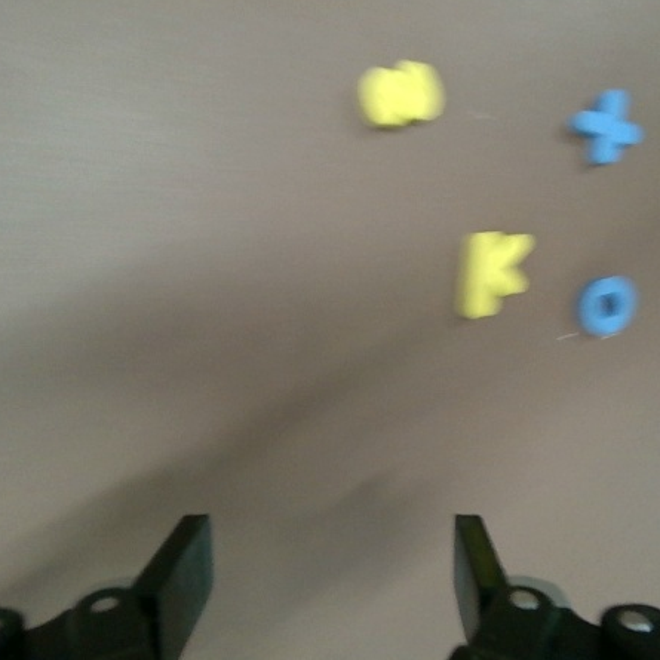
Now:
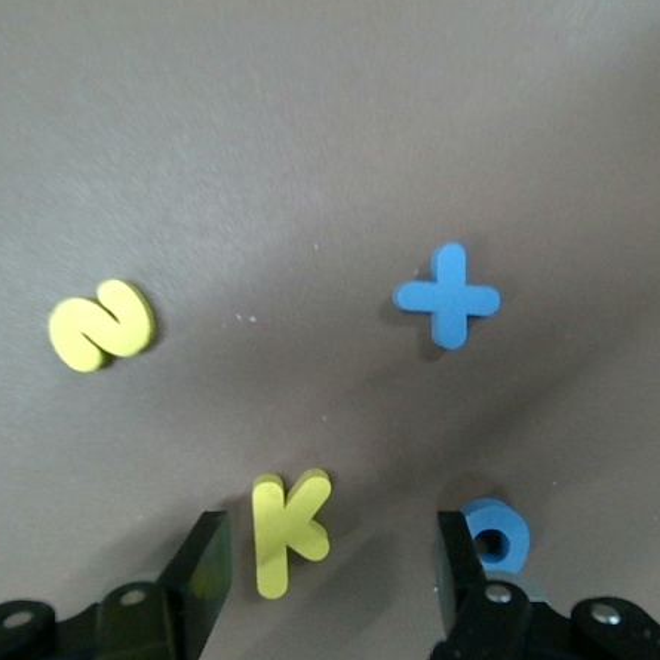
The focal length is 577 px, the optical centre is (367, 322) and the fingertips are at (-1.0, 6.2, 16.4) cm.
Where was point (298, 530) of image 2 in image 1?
[509, 270]
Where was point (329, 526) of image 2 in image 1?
[529, 271]
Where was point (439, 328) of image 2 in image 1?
[604, 146]
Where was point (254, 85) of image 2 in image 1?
out of view
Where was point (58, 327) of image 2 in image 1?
[372, 88]
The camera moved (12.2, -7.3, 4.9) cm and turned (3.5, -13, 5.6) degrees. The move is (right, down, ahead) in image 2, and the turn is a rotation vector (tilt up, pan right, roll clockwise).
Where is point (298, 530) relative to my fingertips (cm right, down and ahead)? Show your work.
In image 1: (509, 270)
Lens distortion: small
With the camera's turn undone = (509, 270) rotated by (-3.5, 13, -5.6) degrees = (653, 281)
Disparity in x = 653 - 298 = 355 px
Pixels from centre = 653 - 367 = 286 px
Depth = (focal length * move right - pixels from centre * move ahead) / disparity = (577 * 12.2 - 286 * 4.9) / 355 = (7039.4 - 1401.4) / 355 = 5638 / 355 = 15.9 cm
Right of the camera = (x - centre x) * depth / focal length = (298 - 367) * 15.9 / 577 = -1.9 cm
Down from the camera = (y - centre y) * depth / focal length = (530 - 322) * 15.9 / 577 = 5.7 cm
From the fingertips = (right, down, depth) - fingertips = (-1.9, 5.7, 15.9) - (-1.0, 6.2, 16.4) = (-0.9, -0.5, -0.5) cm
If I closed now, would that point be between the fingertips? yes
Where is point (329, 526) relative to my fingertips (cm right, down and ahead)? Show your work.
In image 1: (529, 271)
Lens distortion: small
With the camera's turn undone = (529, 271) rotated by (-3.5, 13, -5.6) degrees = (677, 280)
Disparity in x = 677 - 329 = 348 px
Pixels from centre = 677 - 367 = 310 px
Depth = (focal length * move right - pixels from centre * move ahead) / disparity = (577 * 12.2 - 310 * 4.9) / 348 = (7039.4 - 1519) / 348 = 5520.4 / 348 = 15.9 cm
Right of the camera = (x - centre x) * depth / focal length = (329 - 367) * 15.9 / 577 = -1.0 cm
Down from the camera = (y - centre y) * depth / focal length = (526 - 322) * 15.9 / 577 = 5.6 cm
From the fingertips = (right, down, depth) - fingertips = (-1.0, 5.6, 15.9) - (-1.0, 6.2, 16.4) = (0.0, -0.6, -0.5) cm
If I closed now, would that point be between the fingertips? yes
